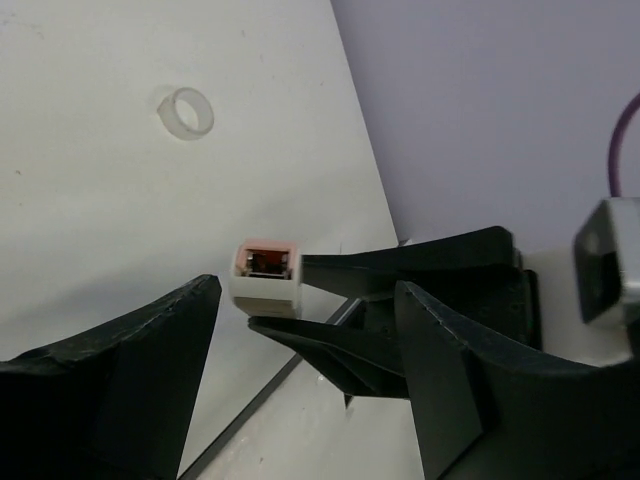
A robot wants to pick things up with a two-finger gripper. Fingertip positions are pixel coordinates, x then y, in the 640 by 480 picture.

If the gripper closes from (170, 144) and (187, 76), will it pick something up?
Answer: Yes

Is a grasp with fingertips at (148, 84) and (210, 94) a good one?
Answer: No

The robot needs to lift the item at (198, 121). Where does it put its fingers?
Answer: [[166, 81], [205, 147]]

